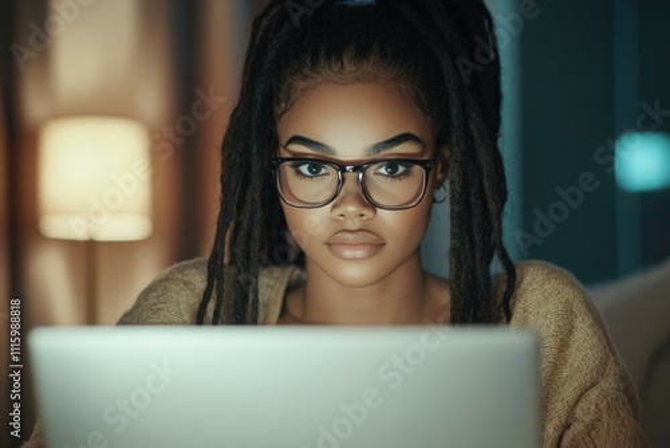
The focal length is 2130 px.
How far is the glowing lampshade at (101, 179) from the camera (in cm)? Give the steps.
Edge pixels: (94, 116), (94, 240)
Real span ≈ 15.1 cm
Apparent span = 240 - 116 = 124 px
Depth = focal length * real span / apparent span = 2130 * 15.1 / 124 = 259.4 cm
